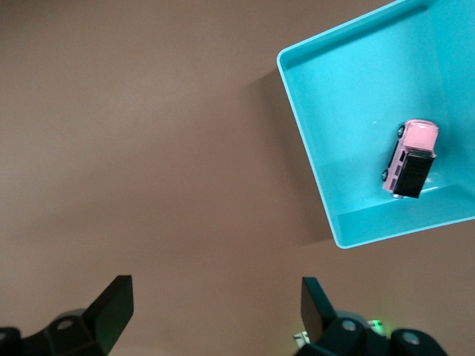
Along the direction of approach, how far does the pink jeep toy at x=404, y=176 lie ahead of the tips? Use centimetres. 29 cm ahead.
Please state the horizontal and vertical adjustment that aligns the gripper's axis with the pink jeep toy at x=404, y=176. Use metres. To line the gripper up with the pink jeep toy at x=404, y=176 in its own frame, it should move 0.27 m to the right and 0.03 m up.
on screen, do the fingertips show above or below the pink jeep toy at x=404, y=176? The fingertips appear below the pink jeep toy at x=404, y=176 in the picture.
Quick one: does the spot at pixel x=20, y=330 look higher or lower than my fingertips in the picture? The spot at pixel x=20, y=330 is lower in the picture.
